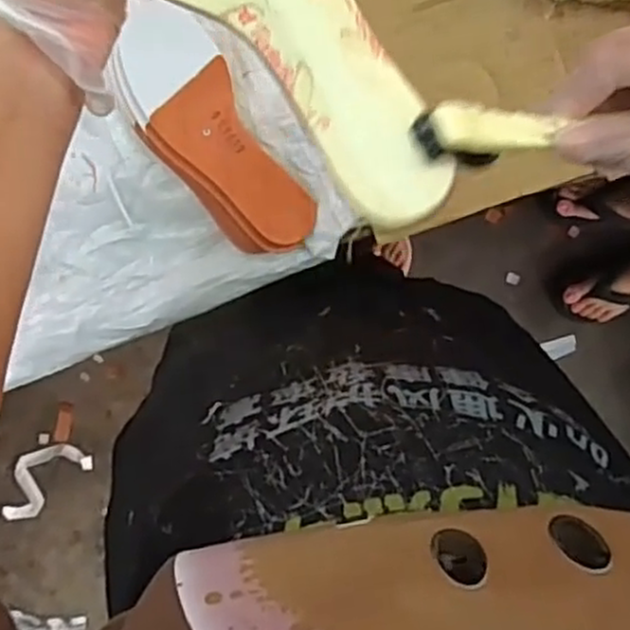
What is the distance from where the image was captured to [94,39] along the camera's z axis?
0.30 m

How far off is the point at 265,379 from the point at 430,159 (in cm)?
22.9

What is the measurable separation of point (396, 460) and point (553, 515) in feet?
0.39

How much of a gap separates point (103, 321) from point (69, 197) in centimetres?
11.6

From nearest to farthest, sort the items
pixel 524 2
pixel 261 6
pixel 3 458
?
pixel 261 6
pixel 524 2
pixel 3 458

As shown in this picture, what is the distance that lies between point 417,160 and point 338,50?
0.195 ft

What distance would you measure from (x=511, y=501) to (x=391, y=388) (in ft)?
0.37

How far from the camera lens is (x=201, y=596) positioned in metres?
0.25

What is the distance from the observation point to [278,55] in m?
0.31

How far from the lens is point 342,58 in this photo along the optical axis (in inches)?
12.16

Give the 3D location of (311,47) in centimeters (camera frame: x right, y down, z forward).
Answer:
(-0.2, -11.7, 30.6)

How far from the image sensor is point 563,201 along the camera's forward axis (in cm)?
135.8

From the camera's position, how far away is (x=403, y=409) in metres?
0.40

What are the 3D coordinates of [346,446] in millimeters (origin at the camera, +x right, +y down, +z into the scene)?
(16, 64, 381)

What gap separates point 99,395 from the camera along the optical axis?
4.862ft

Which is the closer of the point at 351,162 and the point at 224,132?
the point at 351,162

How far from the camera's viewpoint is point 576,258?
1.44 metres

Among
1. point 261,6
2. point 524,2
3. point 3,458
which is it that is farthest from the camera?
point 3,458

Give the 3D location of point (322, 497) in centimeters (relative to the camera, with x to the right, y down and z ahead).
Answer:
(0.4, 8.3, 35.7)

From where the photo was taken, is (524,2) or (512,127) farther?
(524,2)

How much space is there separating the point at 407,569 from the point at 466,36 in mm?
528

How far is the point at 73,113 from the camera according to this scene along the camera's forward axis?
0.31 meters
